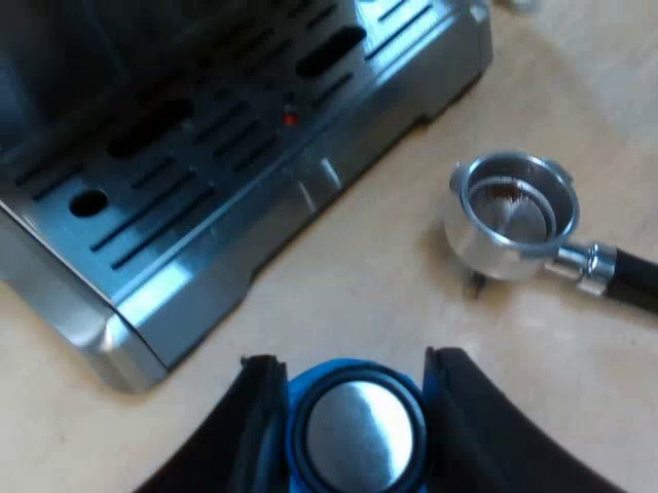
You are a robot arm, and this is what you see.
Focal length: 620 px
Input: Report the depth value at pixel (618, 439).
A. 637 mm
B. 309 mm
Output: B. 309 mm
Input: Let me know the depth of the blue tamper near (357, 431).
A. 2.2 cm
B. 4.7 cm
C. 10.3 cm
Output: C. 10.3 cm
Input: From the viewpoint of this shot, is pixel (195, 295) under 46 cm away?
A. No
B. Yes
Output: B. Yes
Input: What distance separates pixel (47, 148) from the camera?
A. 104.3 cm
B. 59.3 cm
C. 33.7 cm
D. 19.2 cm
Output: C. 33.7 cm
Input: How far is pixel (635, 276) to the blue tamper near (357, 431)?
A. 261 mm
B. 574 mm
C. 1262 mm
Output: A. 261 mm
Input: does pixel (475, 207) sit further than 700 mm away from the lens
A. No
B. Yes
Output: A. No
